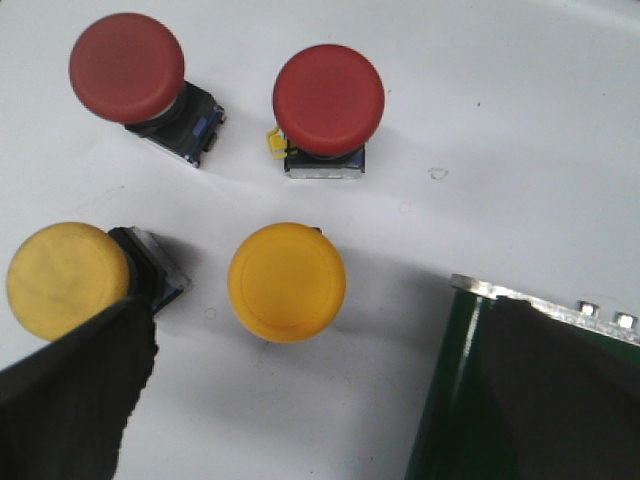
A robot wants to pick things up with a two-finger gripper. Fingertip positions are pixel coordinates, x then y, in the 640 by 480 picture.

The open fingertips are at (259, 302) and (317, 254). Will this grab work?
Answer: No

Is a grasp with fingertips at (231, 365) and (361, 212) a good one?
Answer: Yes

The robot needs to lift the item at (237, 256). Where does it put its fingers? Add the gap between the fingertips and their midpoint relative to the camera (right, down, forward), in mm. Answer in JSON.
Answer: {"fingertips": [[265, 205], [317, 359]], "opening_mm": 61, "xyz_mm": [-11, 24, 187]}

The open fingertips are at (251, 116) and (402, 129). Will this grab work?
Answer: Yes

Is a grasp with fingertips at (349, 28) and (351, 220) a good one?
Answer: Yes

